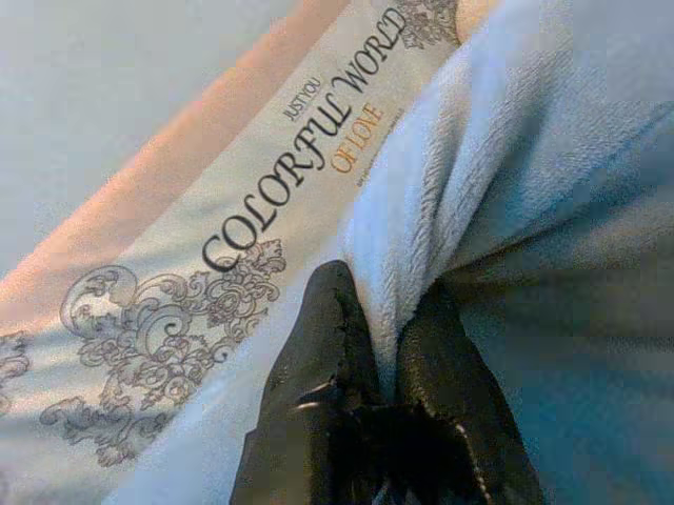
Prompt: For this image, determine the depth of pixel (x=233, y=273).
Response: ~0.629 m.

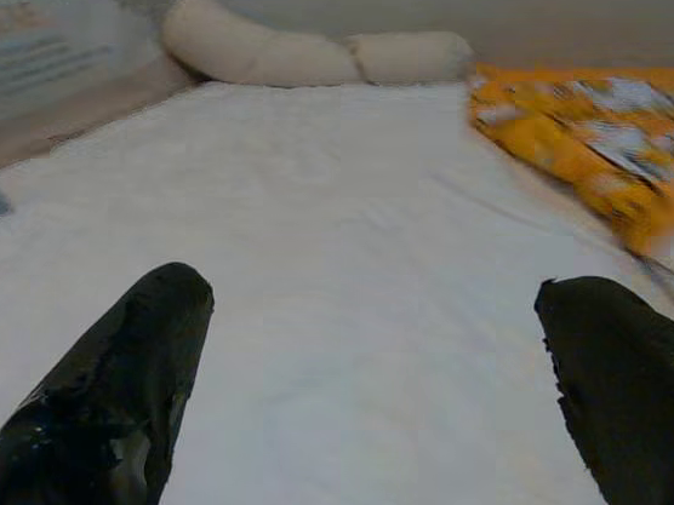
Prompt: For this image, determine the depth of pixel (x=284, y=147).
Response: ~0.832 m.

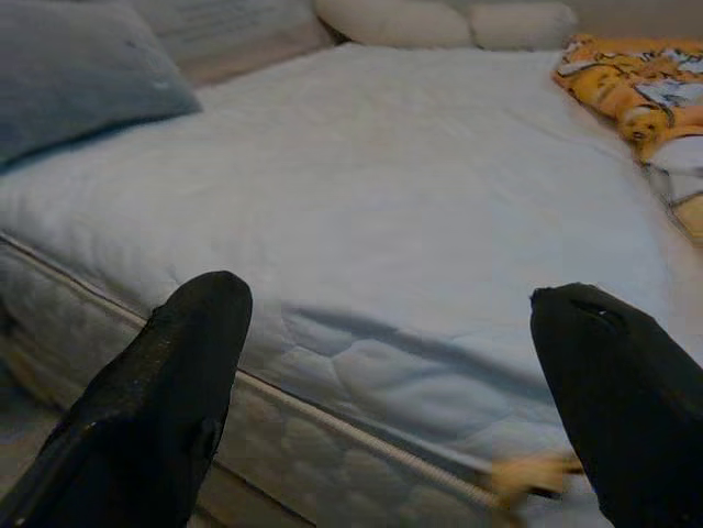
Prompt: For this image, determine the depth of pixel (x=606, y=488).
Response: ~0.075 m.

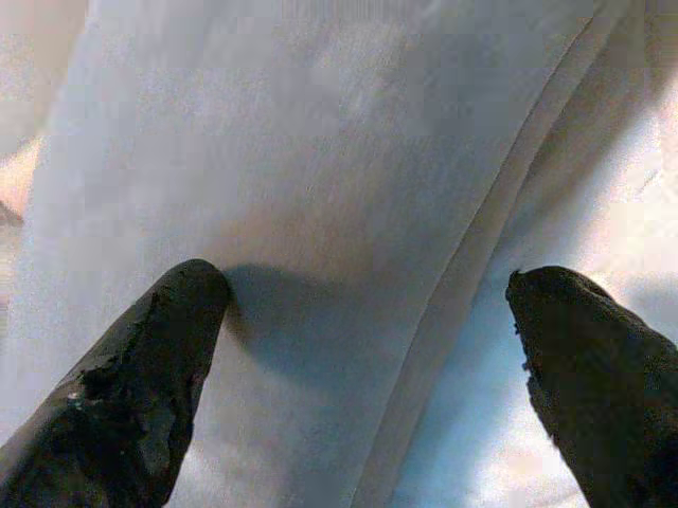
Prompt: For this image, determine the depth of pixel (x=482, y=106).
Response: ~0.098 m.

